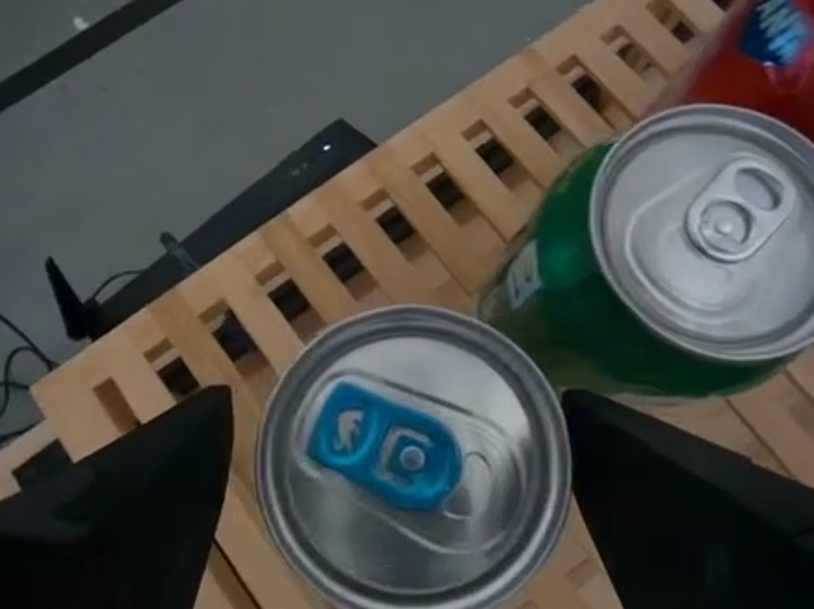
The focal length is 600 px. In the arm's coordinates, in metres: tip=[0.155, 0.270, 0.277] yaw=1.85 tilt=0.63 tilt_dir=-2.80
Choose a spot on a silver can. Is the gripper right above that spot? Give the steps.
Silver can: pixel (413, 464)
Going straight down, the gripper lands at: (412, 421)
Error right in the picture ≈ 0.000 m
Error up in the picture ≈ -0.008 m
Picture right, in the arm's axes = (cos(yaw), sin(yaw)) = (cos(1.85), sin(1.85)) = (-0.276, 0.961)
Picture up, in the arm's axes = (-sin(yaw), cos(yaw)) = (-0.961, -0.276)
Move = error right × picture right + error up × picture up = 0.000 × (-0.276, 0.961) + (-0.008) × (-0.961, -0.276) = (0.008, 0.002) m
New position = tip + move = (0.155, 0.270) + (0.008, 0.002) = (0.163, 0.272) m
Distance to move = √(0.008² + 0.002²) = 0.008 m
Lined up (within 0.02 m)? 0.008 < 0.02, so yes
